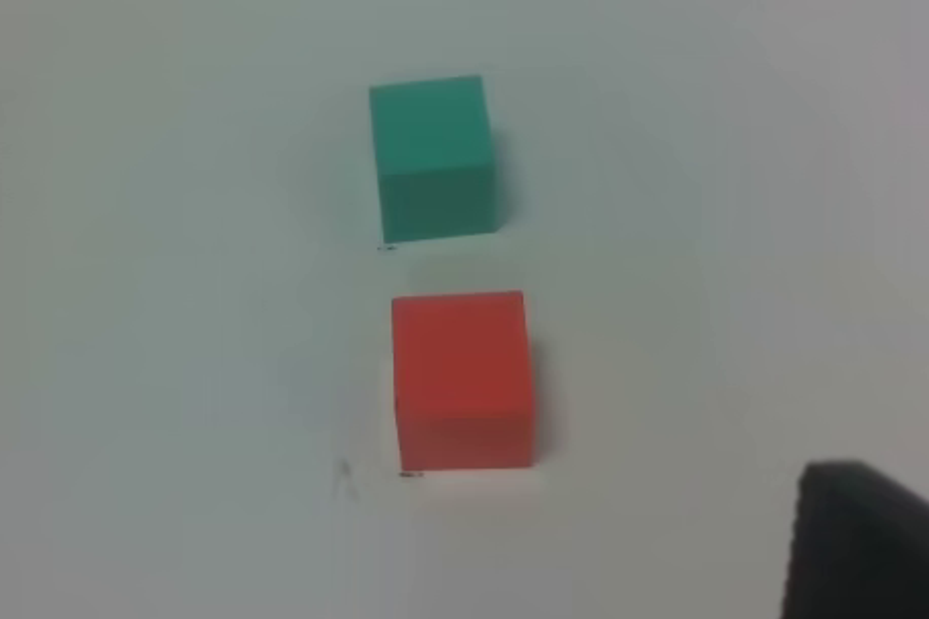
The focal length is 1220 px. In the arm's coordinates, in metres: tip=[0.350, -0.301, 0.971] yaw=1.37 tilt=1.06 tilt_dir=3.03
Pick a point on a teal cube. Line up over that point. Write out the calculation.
Teal cube: at (433, 157)
Going straight down, the gripper lands: below the image
Offset right in the image ≈ 0.008 m
Offset up in the image ≈ 0.212 m
Image right, in the arm's axes = (cos(yaw), sin(yaw)) = (cos(1.37), sin(1.37)) = (0.199, 0.980)
Image up, in the arm's axes = (-sin(yaw), cos(yaw)) = (-0.980, 0.199)
Move = offset right × image right + offset up × image up = 0.008 × (0.199, 0.980) + 0.212 × (-0.980, 0.199) = (-0.206, 0.050) m
Goal = tip + move = (0.350, -0.301) + (-0.206, 0.050) = (0.144, -0.251) m
Length of the move = √((-0.206)² + 0.050²) = 0.212 m
Lined up before moving (within 0.02 m)? 0.212 ≥ 0.02, so no
